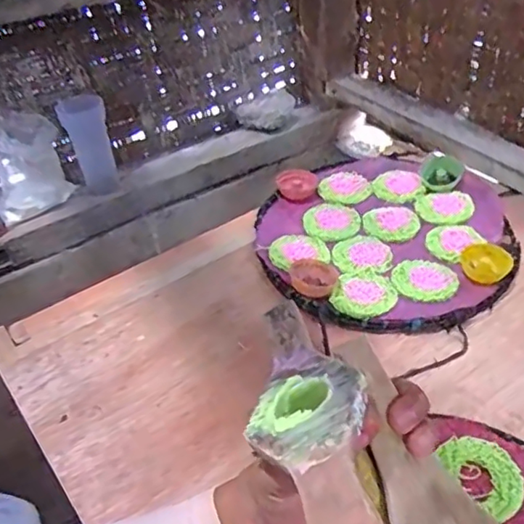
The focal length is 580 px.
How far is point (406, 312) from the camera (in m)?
0.786
